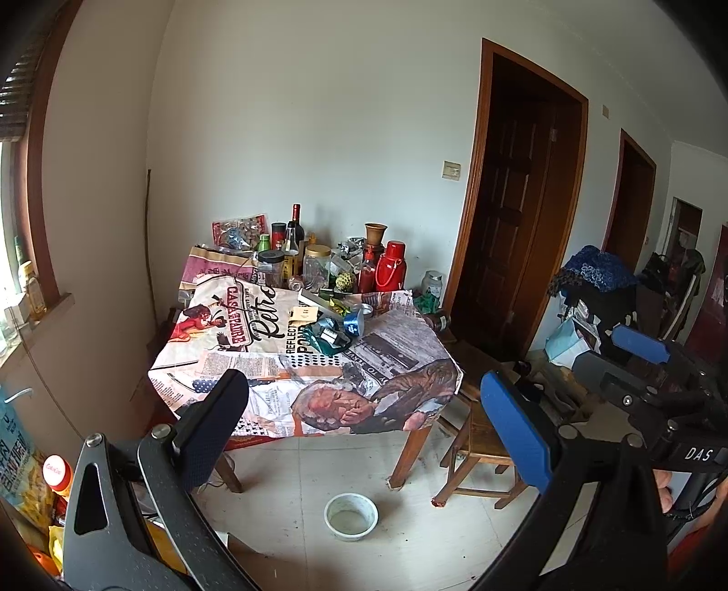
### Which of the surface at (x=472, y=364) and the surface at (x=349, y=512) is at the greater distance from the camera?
Between the surface at (x=472, y=364) and the surface at (x=349, y=512), the greater distance from the camera belongs to the surface at (x=472, y=364).

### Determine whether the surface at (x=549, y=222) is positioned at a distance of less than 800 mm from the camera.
no

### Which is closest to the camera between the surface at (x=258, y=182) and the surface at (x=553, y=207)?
Of the surface at (x=258, y=182) and the surface at (x=553, y=207), nearest the camera position is the surface at (x=258, y=182).

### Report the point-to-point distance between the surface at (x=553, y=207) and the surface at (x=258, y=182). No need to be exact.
In the real scene, the surface at (x=553, y=207) and the surface at (x=258, y=182) are separated by 1768 mm, point to point.

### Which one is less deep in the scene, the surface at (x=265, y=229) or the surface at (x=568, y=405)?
Of the two, the surface at (x=265, y=229) and the surface at (x=568, y=405), the one nearest the camera is the surface at (x=265, y=229).

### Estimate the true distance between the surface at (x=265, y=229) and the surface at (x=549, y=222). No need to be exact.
The distance of the surface at (x=265, y=229) from the surface at (x=549, y=222) is about 1744 mm.

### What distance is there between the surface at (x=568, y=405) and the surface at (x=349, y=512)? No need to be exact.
A straight line from the surface at (x=568, y=405) to the surface at (x=349, y=512) would be 1487 mm long.

